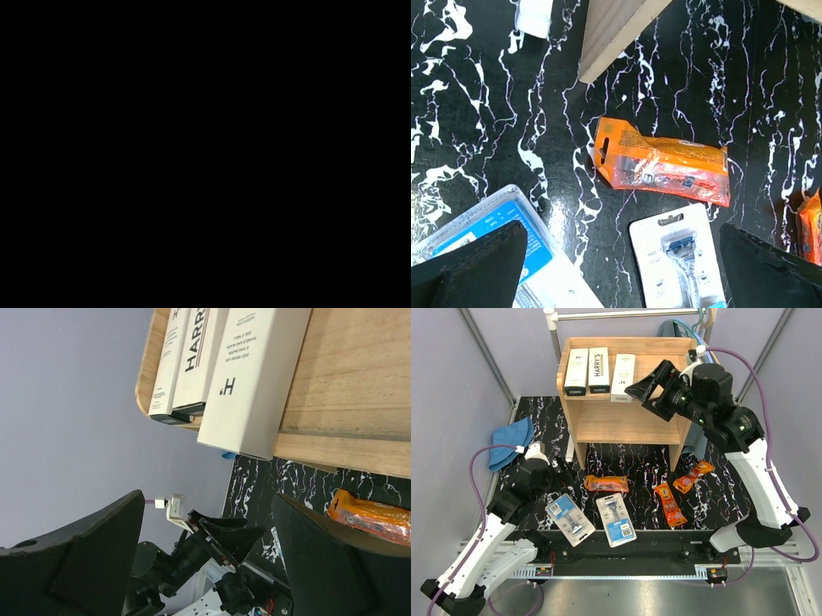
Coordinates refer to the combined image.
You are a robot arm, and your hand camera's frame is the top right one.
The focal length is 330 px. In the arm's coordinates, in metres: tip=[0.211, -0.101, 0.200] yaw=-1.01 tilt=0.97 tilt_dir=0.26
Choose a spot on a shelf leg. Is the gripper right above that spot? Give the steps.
Shelf leg: at (620, 19)
Spot straight below the gripper: (548, 213)
Error right in the picture: about 0.028 m
Error up in the picture: about 0.146 m
Picture right, in the arm's axes = (cos(yaw), sin(yaw)) = (cos(-1.01), sin(-1.01)) = (0.532, -0.847)
Picture up, in the arm's axes = (-sin(yaw), cos(yaw)) = (0.847, 0.532)
Move = error right * picture right + error up * picture up = 0.028 * (0.532, -0.847) + 0.146 * (0.847, 0.532) = (0.139, 0.054) m
New position = tip + move = (0.211, -0.101) + (0.139, 0.054) = (0.350, -0.047) m
Length of the move = sqrt(0.139^2 + 0.054^2) = 0.149 m
Lined up (within 0.02 m)? 0.149 >= 0.02, so no
